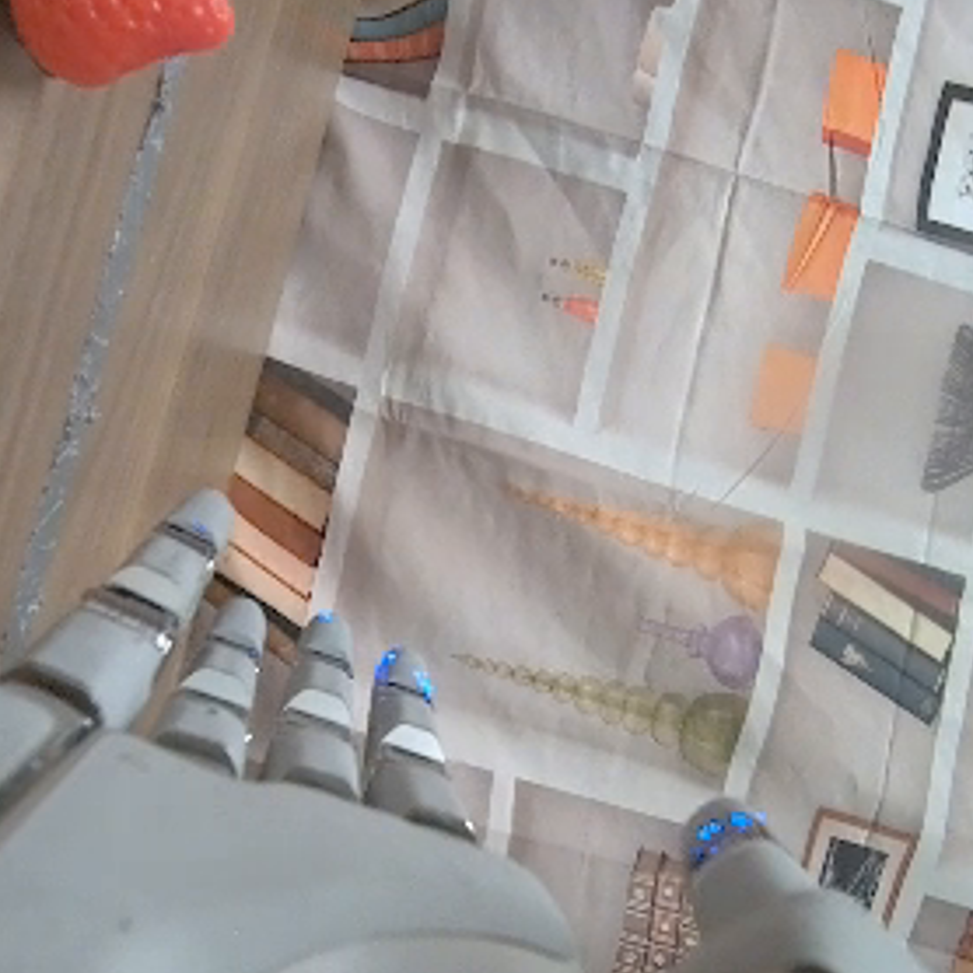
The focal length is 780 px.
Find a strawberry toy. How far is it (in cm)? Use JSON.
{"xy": [117, 1], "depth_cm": 16.0}
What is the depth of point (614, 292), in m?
0.542
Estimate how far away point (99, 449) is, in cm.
28.5
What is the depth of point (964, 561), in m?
0.552
